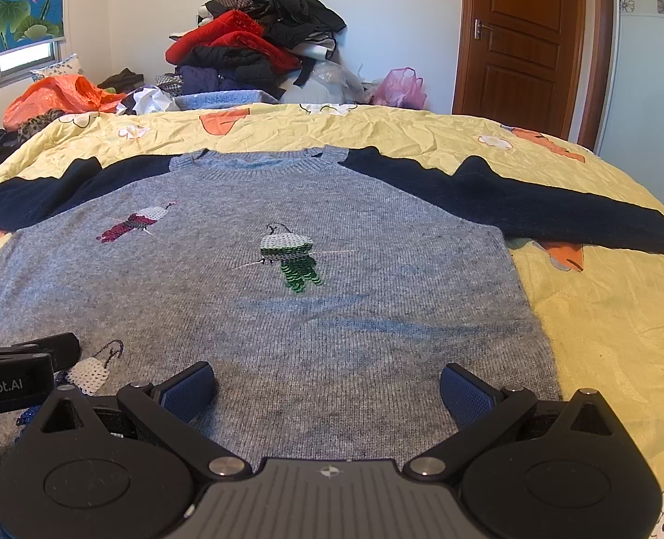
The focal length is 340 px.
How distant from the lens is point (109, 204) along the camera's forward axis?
27.5 centimetres

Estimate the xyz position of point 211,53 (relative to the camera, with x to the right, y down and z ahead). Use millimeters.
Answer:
(-551, -1010, 1283)

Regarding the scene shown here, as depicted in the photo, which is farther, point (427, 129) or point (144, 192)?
point (427, 129)

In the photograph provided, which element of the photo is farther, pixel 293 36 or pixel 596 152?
pixel 293 36

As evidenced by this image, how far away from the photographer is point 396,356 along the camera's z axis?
0.478ft

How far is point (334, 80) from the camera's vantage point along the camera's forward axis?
158.4cm

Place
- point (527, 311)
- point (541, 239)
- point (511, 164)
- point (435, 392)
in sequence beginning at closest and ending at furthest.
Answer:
1. point (435, 392)
2. point (527, 311)
3. point (541, 239)
4. point (511, 164)

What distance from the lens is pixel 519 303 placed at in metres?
0.17

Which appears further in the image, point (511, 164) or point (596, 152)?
point (596, 152)

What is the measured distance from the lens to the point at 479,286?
182 mm

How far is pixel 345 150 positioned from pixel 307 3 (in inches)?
72.16

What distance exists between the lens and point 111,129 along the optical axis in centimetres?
51.2

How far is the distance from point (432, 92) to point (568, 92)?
3.273ft

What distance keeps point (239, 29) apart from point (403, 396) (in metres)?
1.71

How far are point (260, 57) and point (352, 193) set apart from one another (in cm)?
147.5

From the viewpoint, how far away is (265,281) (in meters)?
0.18

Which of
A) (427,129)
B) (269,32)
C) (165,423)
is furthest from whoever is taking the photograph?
(269,32)

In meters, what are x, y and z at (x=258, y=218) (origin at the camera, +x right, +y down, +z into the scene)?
(-0.053, -0.038, 0.243)

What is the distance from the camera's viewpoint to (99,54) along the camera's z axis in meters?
1.79

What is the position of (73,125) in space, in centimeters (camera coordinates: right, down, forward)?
(-53.5, -30.9, 51.3)

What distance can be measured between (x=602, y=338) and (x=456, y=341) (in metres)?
0.10

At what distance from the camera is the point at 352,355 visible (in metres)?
0.15

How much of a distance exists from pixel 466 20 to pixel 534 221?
83.58 inches
